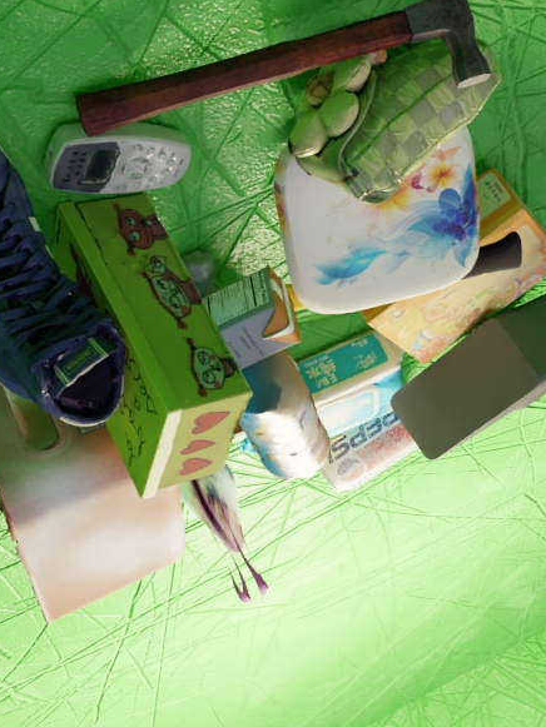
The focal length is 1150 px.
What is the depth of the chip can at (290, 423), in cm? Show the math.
Opposite edges: (256, 362), (309, 477)
Physical size across the view ≈ 12.5 cm
Size in pixels = √((309 − 256)² + (477 − 362)²) = 127 px
Depth = focal length × physical size ÷ size in pixels = 1150 × 12.5 ÷ 127 = 113.2 cm
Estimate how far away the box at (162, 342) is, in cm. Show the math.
Opposite edges: (99, 199), (205, 476)
Physical size across the view ≈ 23.8 cm
Size in pixels = √((205 − 99)² + (476 − 199)²) = 297 px
Depth = focal length × physical size ÷ size in pixels = 1150 × 23.8 ÷ 297 = 92.2 cm
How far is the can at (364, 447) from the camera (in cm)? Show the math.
Opposite edges: (324, 477), (405, 428)
Physical size across the view ≈ 11.9 cm
Size in pixels = √((405 − 324)² + (477 − 428)²) = 95 px
Depth = focal length × physical size ÷ size in pixels = 1150 × 11.9 ÷ 95 = 144.1 cm
